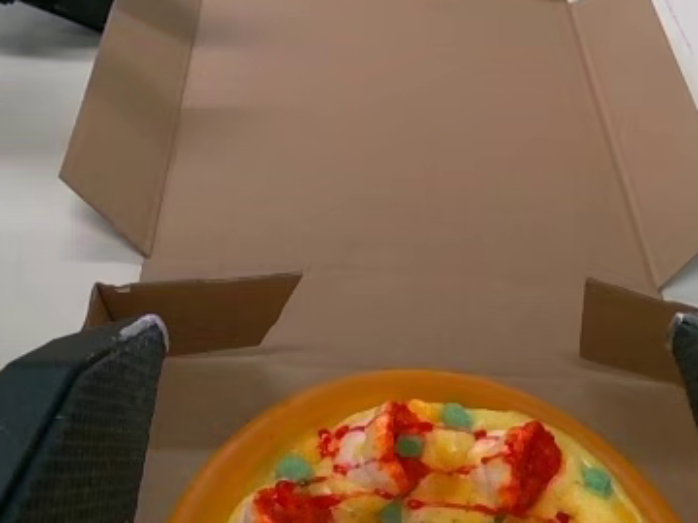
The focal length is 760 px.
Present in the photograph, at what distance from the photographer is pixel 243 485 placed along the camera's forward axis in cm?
23.5

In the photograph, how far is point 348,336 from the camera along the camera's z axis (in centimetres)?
28.5

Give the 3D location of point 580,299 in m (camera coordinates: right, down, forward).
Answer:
(0.094, 0.015, 0.307)

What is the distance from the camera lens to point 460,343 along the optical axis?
0.943ft

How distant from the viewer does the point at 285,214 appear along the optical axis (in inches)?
12.67

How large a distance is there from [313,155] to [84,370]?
27.7 cm

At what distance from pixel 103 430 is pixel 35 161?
0.28 metres

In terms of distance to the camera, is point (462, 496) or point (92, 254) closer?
point (462, 496)

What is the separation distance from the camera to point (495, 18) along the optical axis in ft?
1.42

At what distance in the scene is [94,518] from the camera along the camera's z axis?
7.4cm

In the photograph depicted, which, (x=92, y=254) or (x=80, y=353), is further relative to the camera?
(x=92, y=254)

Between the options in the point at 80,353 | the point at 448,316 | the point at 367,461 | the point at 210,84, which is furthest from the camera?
the point at 210,84

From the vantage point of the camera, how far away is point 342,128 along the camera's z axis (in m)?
0.36

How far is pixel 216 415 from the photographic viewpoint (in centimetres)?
26.1

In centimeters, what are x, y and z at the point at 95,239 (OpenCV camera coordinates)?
(-10.0, -0.9, 30.3)

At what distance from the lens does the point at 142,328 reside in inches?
3.73

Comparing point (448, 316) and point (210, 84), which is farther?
point (210, 84)

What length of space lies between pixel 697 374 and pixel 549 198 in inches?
10.02

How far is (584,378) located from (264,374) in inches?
4.65

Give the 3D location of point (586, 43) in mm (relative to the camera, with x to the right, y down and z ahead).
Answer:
(134, -123, 428)

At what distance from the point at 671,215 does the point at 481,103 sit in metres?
0.11

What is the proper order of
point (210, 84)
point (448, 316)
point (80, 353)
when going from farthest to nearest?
point (210, 84), point (448, 316), point (80, 353)

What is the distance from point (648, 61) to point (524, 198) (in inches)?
4.67
